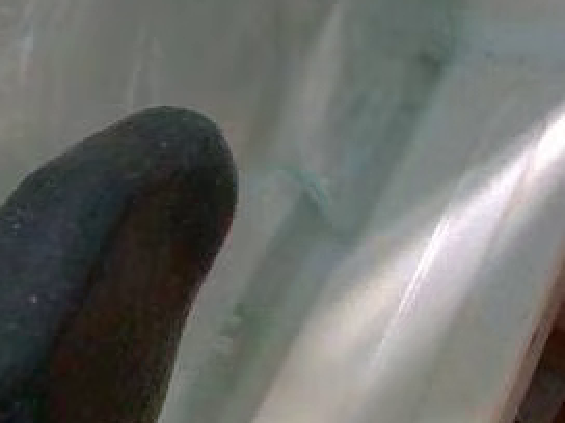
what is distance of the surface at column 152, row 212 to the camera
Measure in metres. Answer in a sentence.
The surface at column 152, row 212 appears at a camera distance of 0.081 meters.

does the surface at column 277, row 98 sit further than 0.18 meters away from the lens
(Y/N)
Y

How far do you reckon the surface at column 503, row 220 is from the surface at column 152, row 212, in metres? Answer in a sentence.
As the crow flies, the surface at column 503, row 220 to the surface at column 152, row 212 is 0.268 meters.

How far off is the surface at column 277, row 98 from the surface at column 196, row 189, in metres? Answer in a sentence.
The real-world distance between the surface at column 196, row 189 and the surface at column 277, row 98 is approximately 0.209 meters.

